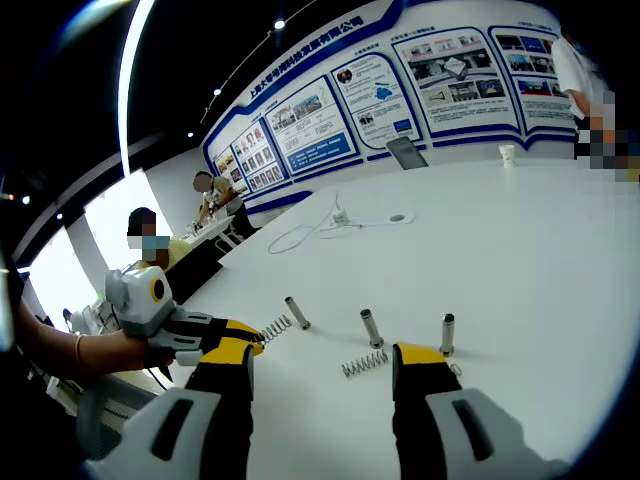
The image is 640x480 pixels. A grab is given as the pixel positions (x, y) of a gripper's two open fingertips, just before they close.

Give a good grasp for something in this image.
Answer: [[353, 326], [392, 334]]

